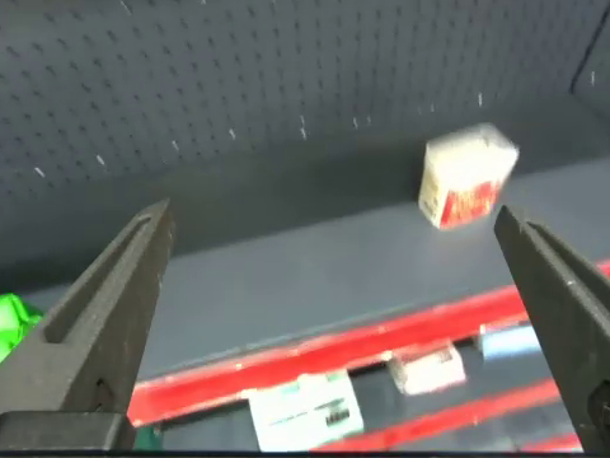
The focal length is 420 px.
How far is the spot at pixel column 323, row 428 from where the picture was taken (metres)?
About 0.685 m.

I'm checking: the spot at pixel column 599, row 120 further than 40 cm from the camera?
Yes.

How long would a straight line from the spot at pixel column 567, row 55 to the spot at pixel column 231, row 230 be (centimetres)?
About 54.4 cm.

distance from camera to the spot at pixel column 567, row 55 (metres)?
About 0.607 m.

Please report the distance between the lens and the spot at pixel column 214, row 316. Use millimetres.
About 419 mm.

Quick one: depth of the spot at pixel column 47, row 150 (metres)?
About 0.517 m.

